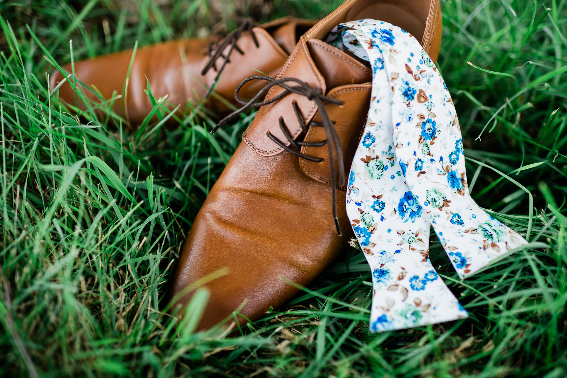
> Can you estimate how far the brown shoelace at (x=305, y=127) is from the brown leather dress shoe at (x=185, y=69)?
(a) 22.0 centimetres
(b) 15.1 centimetres
b
> Can you estimate how far pixel (x=277, y=306) is from the floral bow tie at (x=413, y=184)?
(a) 11.5 centimetres
(b) 5.4 centimetres
(c) 16.9 centimetres
(d) 7.9 centimetres
a
> Can you estimate how far pixel (x=309, y=201) is from pixel (x=402, y=115)?
(a) 7.7 centimetres
(b) 4.6 centimetres
a
> Between the brown leather dress shoe at (x=185, y=69) and the brown shoelace at (x=305, y=127), which is further from where the shot was taken?
(a) the brown leather dress shoe
(b) the brown shoelace
a
> Need depth of the floral bow tie from the camera.
(a) 24.3 centimetres
(b) 52.7 centimetres
(c) 11.2 centimetres
a
> Pixel (x=277, y=306) and pixel (x=3, y=304): which one is nearer to the camera?
(a) pixel (x=3, y=304)
(b) pixel (x=277, y=306)
a
> How far back from the lens is pixel (x=309, y=201)?
(a) 16.4 centimetres
(b) 24.3 centimetres
b
> Would you say pixel (x=402, y=115) lies more than 60 centimetres from where the camera is?
(a) No
(b) Yes
a
